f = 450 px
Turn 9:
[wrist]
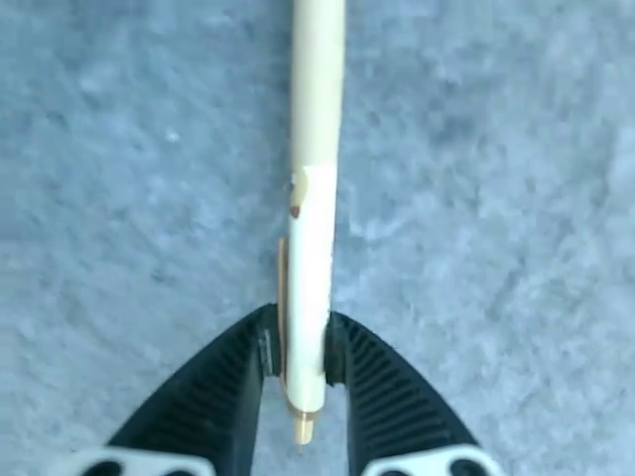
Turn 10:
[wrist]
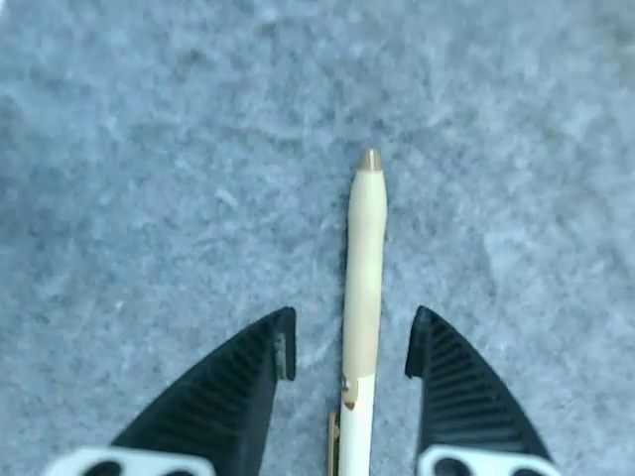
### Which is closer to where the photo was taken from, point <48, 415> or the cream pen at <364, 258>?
the cream pen at <364, 258>

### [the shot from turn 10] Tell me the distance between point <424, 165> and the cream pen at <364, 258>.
3.2 cm

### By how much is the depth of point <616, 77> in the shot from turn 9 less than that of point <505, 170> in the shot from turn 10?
2.1 cm

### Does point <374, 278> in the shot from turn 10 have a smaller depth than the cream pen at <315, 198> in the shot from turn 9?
no

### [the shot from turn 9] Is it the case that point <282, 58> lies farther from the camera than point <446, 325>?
no

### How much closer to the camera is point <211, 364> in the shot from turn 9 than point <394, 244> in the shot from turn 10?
3.6 cm

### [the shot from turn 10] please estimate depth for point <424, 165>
13.1 cm

